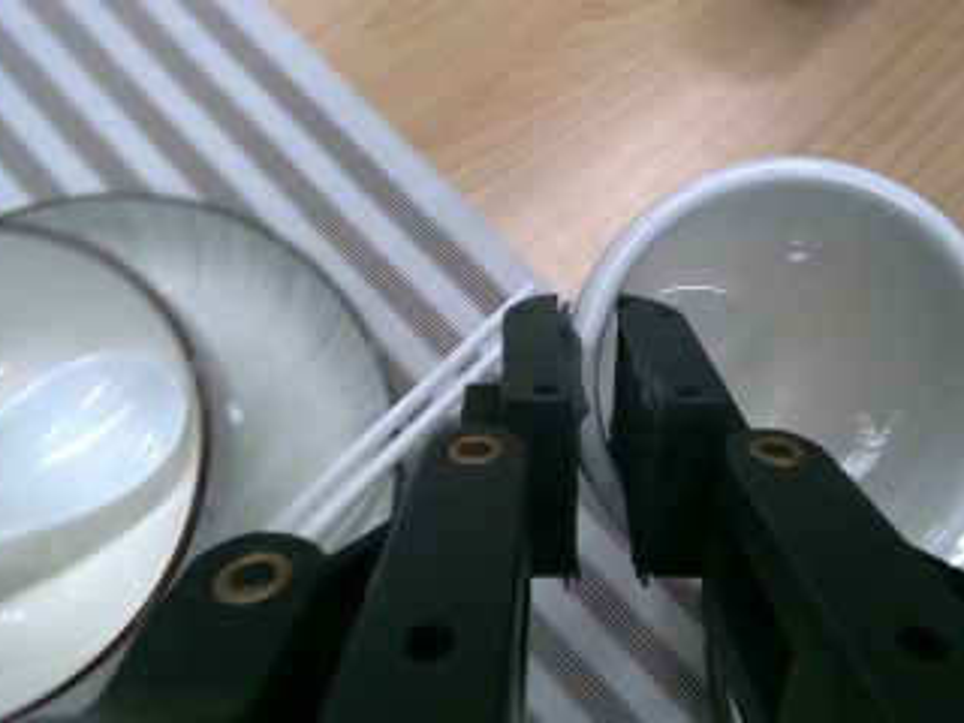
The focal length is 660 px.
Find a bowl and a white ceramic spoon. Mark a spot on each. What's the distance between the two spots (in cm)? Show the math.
Bowl: pixel (49, 375), depth ~ 18.6 cm
White ceramic spoon: pixel (76, 444), depth ~ 18.2 cm
Difference in the image plane ~ 2.2 cm
Depth difference = 18.6 - 18.2 = 0.4 cm
Straight-line distance = sqrt(difference in the image plane**2 + depth difference**2) = sqrt(2.2**2 + 0.4**2) = 2.2 cm
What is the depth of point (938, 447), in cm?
9.1
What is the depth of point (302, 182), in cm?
24.4
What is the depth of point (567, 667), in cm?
20.9
